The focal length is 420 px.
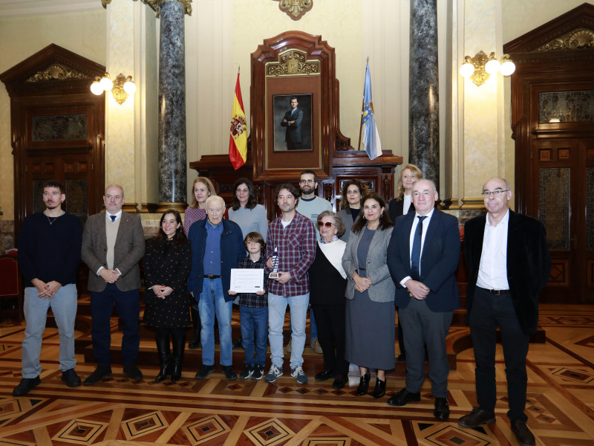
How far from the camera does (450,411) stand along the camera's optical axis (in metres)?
3.22

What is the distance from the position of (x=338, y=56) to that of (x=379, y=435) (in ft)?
21.5

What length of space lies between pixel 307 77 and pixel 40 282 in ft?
17.7

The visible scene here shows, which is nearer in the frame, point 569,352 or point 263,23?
point 569,352

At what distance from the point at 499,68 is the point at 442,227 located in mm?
4404

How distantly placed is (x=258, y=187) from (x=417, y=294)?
15.3ft

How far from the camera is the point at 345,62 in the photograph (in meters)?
7.65

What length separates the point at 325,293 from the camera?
355 cm

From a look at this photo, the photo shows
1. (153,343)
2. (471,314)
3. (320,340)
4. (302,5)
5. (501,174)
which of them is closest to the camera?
(471,314)

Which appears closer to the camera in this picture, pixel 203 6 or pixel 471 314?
pixel 471 314

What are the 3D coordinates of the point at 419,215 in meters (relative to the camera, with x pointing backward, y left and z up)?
(-3.14, -0.90, 0.05)

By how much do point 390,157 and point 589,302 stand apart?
4.15m

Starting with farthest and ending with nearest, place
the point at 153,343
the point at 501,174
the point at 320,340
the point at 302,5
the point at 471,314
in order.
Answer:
1. the point at 302,5
2. the point at 501,174
3. the point at 153,343
4. the point at 320,340
5. the point at 471,314

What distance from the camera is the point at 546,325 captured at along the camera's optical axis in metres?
5.84

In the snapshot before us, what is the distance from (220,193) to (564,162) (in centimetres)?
590

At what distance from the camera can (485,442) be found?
2.75 meters

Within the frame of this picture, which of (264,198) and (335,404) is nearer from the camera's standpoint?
(335,404)

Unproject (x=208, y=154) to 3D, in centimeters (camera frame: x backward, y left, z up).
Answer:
(-765, 161, 123)

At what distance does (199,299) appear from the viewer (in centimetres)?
371

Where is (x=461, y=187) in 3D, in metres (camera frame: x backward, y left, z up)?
(-6.56, -2.52, 0.54)

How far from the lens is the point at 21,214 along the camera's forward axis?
8.53 m

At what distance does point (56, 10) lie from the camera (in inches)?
328

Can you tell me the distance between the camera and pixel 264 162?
24.0ft
